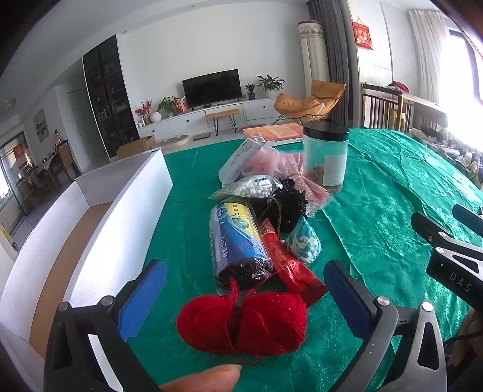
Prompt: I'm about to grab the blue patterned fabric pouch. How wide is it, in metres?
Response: Around 0.038 m

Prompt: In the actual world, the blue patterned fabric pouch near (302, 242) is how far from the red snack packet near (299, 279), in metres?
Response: Around 0.045 m

